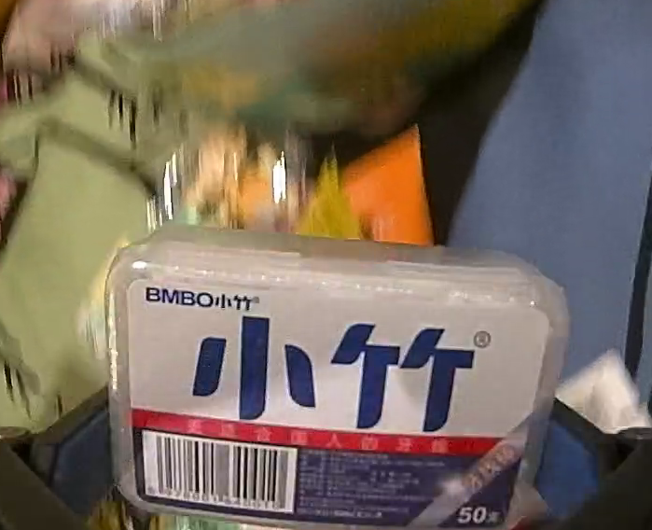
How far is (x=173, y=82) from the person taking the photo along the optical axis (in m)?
0.310

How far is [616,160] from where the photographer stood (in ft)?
0.760

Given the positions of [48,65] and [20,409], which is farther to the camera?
[48,65]

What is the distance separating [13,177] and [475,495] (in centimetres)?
41.4

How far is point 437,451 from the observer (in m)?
0.103

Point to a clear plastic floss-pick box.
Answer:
[335,383]

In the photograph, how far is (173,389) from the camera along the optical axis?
0.335 ft

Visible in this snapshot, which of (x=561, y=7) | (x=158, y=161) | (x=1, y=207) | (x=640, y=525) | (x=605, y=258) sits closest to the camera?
(x=640, y=525)

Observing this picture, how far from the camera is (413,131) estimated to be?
11.36 inches

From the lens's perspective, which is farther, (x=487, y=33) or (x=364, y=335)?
(x=487, y=33)

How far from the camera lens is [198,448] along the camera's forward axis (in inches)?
4.10

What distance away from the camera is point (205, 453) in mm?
104

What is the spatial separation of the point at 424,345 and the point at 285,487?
0.031m

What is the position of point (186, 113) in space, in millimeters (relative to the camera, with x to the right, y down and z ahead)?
(-78, -84, 374)

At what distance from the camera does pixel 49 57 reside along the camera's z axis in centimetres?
45.3

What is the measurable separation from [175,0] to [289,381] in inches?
10.14

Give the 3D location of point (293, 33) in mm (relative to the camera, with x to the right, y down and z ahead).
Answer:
(-12, -87, 250)

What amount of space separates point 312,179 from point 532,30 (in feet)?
0.379
